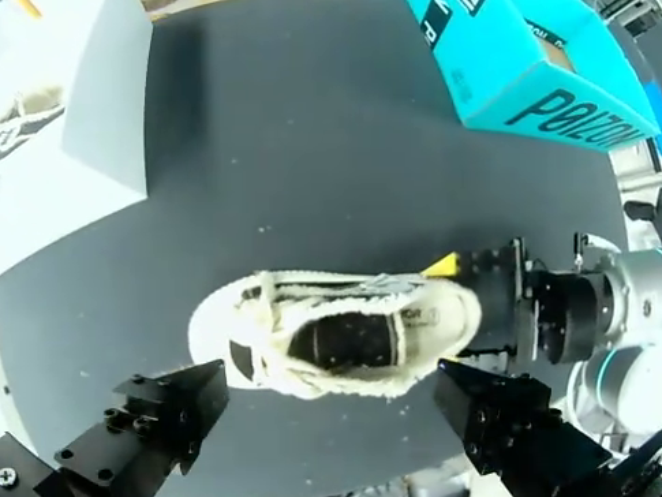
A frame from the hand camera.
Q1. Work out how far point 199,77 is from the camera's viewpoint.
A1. approximately 26.9 cm

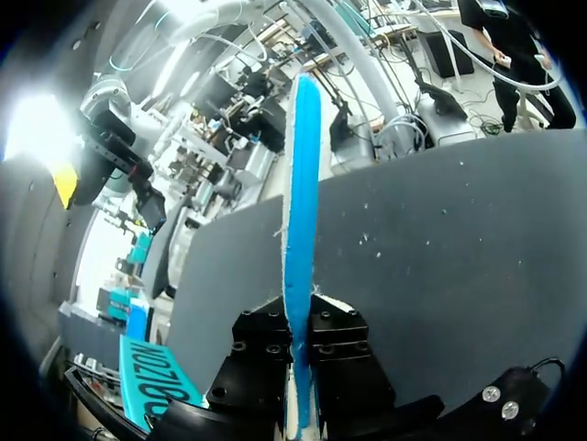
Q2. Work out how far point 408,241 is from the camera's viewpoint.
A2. approximately 15.9 cm

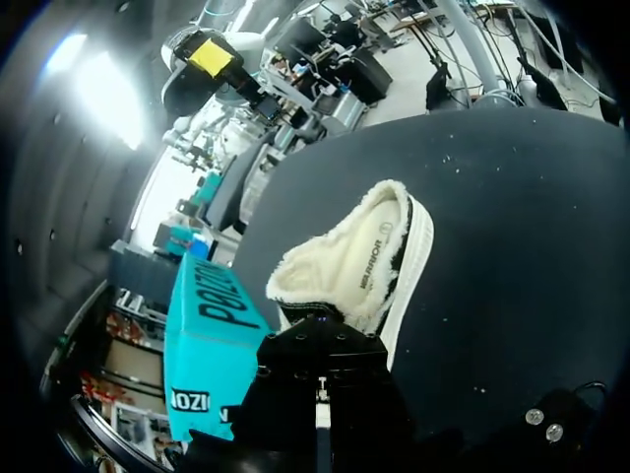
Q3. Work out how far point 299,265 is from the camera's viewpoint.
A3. approximately 16.4 cm

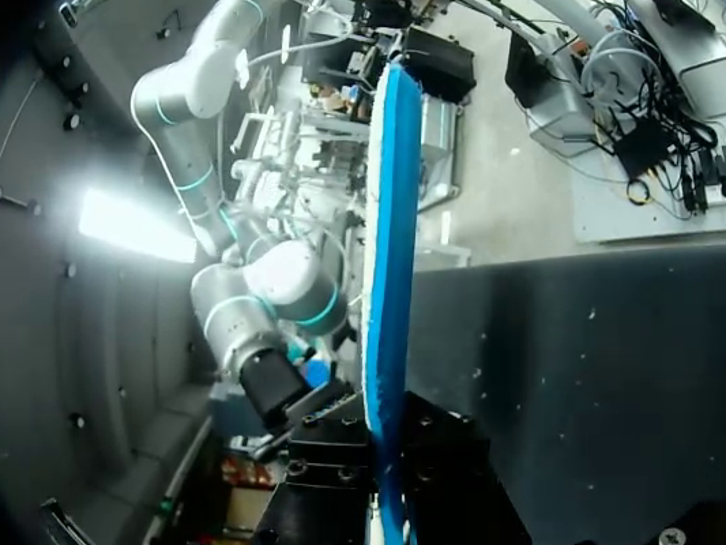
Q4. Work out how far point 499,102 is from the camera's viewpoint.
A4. approximately 135.4 cm

